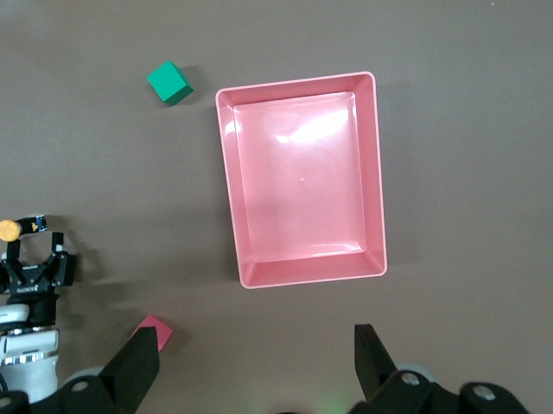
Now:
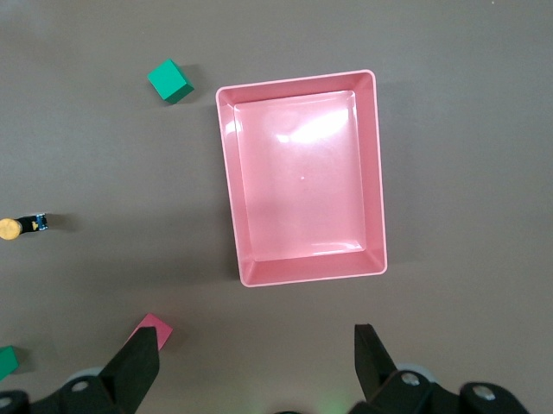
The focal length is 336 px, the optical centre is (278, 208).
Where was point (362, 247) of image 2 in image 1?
[362, 249]
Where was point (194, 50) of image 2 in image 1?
[194, 51]
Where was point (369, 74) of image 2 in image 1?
[369, 76]
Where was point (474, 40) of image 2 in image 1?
[474, 41]
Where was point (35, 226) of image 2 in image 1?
[35, 227]
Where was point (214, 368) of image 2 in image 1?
[214, 369]
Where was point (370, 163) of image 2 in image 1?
[369, 164]
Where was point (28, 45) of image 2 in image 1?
[28, 46]
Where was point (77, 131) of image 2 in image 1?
[76, 132]
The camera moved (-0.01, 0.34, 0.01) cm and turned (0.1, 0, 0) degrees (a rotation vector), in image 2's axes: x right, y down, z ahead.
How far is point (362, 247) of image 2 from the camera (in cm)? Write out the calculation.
Same point in image 1: (362, 249)
Lens distortion: small
Without the rotation = (362, 249) rotated by (-0.1, 0, 0) degrees = (362, 250)
Disparity in y = 250 - 247 = 3 px, too small to triangulate
Estimated depth ≈ 64.0 cm
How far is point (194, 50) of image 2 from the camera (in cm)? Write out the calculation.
Same point in image 1: (194, 51)
Lens distortion: small
Without the rotation = (194, 51) rotated by (-0.1, 0, 0) degrees = (194, 52)
Disparity in y = 52 - 50 = 2 px, too small to triangulate
Estimated depth ≈ 58.9 cm
